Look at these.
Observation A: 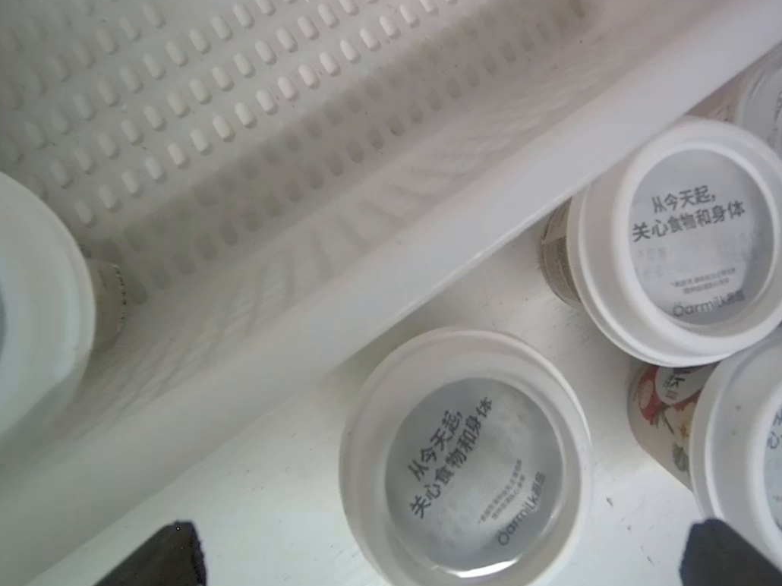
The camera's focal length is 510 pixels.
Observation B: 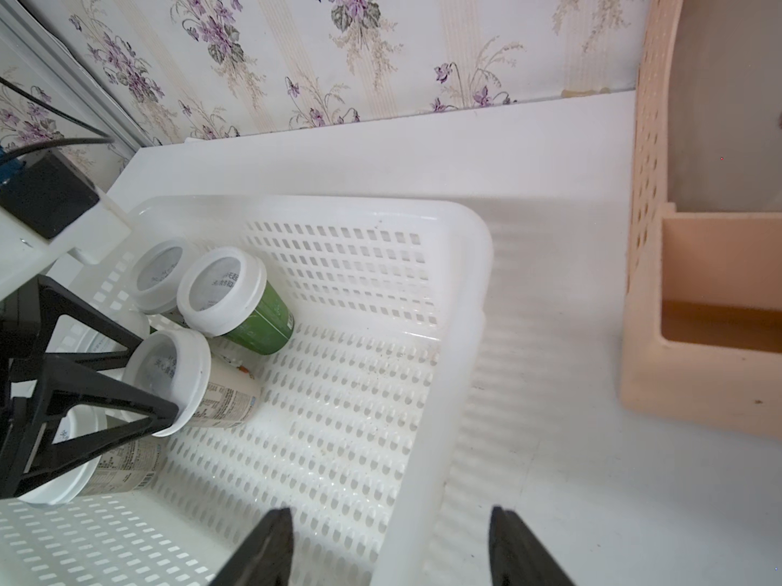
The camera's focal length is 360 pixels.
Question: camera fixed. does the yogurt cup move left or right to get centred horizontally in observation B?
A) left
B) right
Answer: B)

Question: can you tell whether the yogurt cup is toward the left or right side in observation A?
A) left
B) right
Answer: B)

